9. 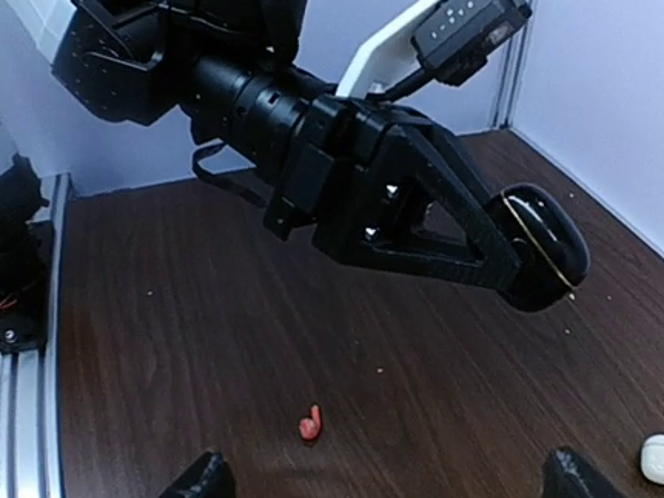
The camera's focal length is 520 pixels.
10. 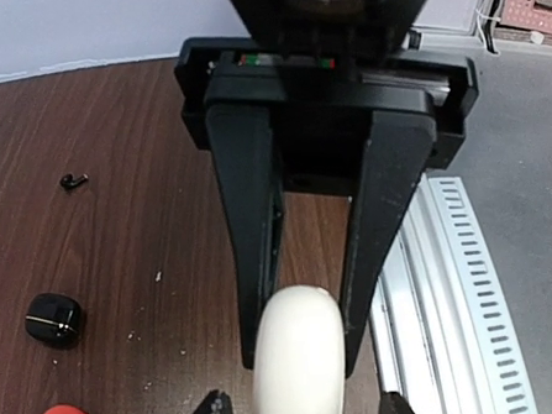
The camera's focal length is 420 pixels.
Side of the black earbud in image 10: left.
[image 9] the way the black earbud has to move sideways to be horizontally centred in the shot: left.
